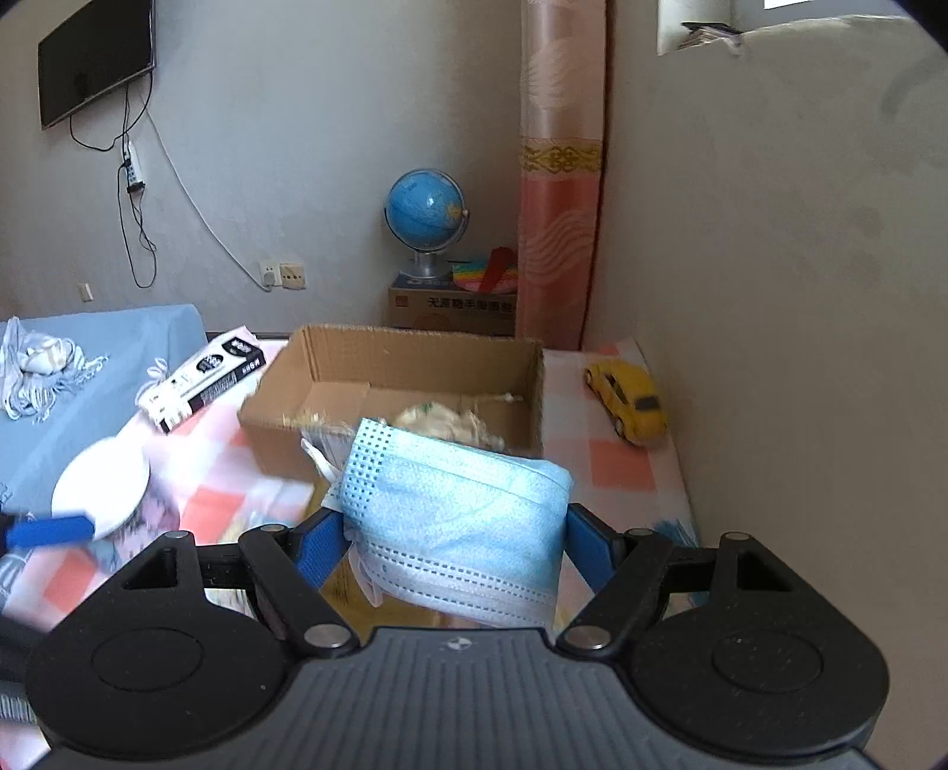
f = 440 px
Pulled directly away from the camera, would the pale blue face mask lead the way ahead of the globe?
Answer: No
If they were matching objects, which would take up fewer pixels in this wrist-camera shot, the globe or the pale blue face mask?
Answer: The globe
